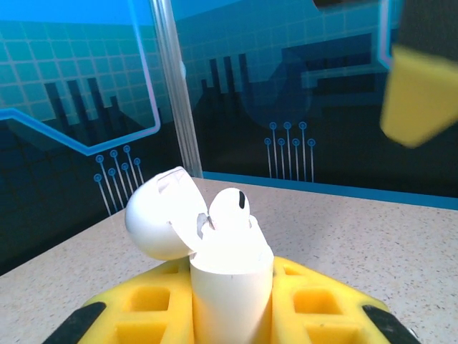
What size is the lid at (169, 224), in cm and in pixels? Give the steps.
True size ≈ 2.0 cm
Edge pixels: (148, 181), (185, 255)
Apparent size = √((185 − 148)² + (255 − 181)²) = 83 px
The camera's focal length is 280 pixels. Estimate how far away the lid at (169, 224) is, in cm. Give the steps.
Distance from the camera = focal length × true size ÷ apparent size = 280 × 2.0 ÷ 83 = 6.7 cm
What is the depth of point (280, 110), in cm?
63.8
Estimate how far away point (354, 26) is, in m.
0.500
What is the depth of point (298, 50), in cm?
56.9
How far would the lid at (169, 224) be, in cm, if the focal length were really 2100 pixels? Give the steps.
Distance from the camera = focal length × true size ÷ apparent size = 2100 × 2.0 ÷ 83 = 50.6 cm
